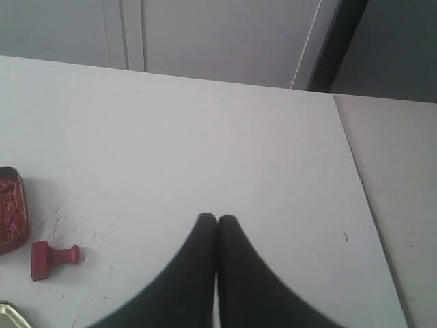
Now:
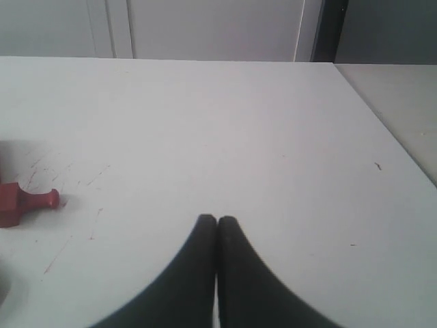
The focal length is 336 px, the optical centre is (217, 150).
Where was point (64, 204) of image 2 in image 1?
[83, 259]
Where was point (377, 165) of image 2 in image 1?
[345, 235]
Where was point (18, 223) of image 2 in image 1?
[47, 277]
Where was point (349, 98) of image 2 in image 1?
[338, 145]
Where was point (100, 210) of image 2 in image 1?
[113, 267]
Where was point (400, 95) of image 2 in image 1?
[386, 145]
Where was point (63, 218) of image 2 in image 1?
[83, 273]
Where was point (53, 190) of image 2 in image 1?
[74, 245]
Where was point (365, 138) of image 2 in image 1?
[342, 200]
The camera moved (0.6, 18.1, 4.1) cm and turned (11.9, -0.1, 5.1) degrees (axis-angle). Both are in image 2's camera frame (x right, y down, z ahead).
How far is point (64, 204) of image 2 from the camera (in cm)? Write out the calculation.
Match in image 1: (83, 259)
Lens distortion: small
With the camera's turn undone = (83, 259) rotated by (-11.9, 0.1, -5.1) degrees = (85, 356)
Shift in y = 356 - 204 = 152 px
Pixels from centre = 356 - 150 = 206 px
Depth = (focal length · move down - pixels from centre · move ahead) / shift = (336 · 18.1 - 206 · 4.1) / 152 = (6081.6 - 844.6) / 152 = 5237 / 152 = 34.5 cm
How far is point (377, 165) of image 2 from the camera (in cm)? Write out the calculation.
Match in image 1: (345, 235)
Lens distortion: small
With the camera's turn undone = (345, 235) rotated by (-11.9, 0.1, -5.1) degrees = (366, 301)
Shift in y = 301 - 165 = 136 px
Pixels from centre = 301 - 150 = 151 px
Depth = (focal length · move down - pixels from centre · move ahead) / shift = (336 · 18.1 - 151 · 4.1) / 136 = (6081.6 - 619.1) / 136 = 5462.5 / 136 = 40.2 cm
